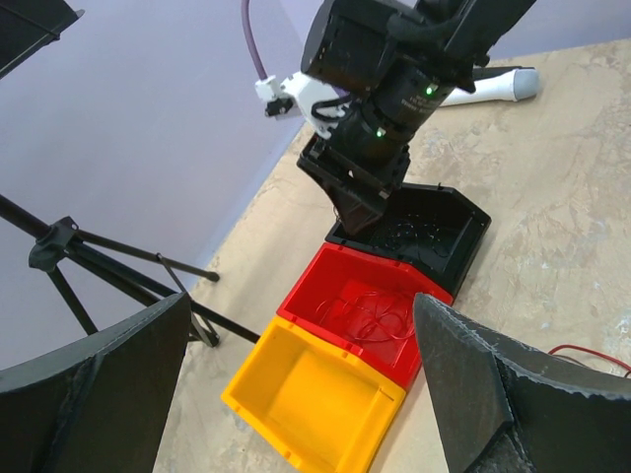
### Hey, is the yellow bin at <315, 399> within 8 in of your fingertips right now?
no

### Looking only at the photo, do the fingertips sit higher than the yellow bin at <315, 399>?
yes

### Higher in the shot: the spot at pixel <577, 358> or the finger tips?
the finger tips

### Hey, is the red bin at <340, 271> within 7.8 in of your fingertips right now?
no

